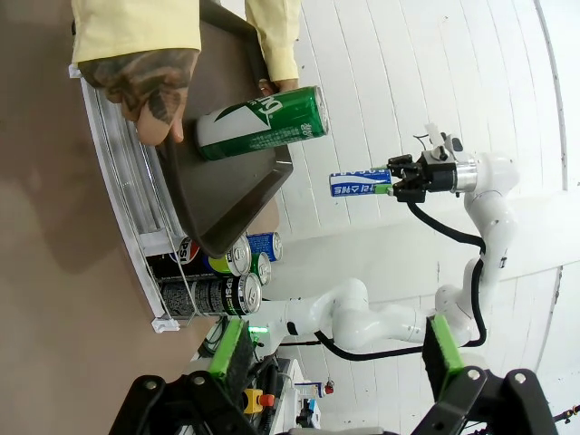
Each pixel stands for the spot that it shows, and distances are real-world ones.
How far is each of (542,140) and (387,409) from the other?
227.8cm

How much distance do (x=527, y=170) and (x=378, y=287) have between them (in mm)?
1199

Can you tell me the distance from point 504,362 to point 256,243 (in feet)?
8.180

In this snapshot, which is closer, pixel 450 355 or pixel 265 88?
pixel 450 355

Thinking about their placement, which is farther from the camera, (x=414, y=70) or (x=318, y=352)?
(x=318, y=352)

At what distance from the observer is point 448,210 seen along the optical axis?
1.816 meters

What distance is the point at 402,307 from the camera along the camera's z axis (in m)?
0.884

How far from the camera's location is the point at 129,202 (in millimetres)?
407

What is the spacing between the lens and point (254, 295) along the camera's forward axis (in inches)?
16.38

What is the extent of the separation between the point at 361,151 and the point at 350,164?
0.317 feet

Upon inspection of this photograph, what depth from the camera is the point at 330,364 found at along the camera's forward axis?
2244 millimetres

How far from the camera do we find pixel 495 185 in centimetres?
61.8

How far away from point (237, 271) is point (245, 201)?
0.109 metres

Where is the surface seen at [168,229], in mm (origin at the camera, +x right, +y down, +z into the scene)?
(-156, 13, 406)

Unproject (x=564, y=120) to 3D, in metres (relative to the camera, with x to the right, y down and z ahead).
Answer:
(1.691, -0.604, 1.429)

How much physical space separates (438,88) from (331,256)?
1188 mm

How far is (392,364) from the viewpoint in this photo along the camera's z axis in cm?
213.0

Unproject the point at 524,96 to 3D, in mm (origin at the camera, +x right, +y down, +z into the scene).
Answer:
(1391, -725, 1483)

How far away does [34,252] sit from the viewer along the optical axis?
0.843 ft

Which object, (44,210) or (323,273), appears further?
(323,273)

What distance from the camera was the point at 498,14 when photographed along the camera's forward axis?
136.4 centimetres

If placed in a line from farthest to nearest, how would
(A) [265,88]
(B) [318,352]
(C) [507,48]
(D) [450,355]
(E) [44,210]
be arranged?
(B) [318,352] → (C) [507,48] → (A) [265,88] → (E) [44,210] → (D) [450,355]

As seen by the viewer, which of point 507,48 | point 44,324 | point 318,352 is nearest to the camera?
point 44,324
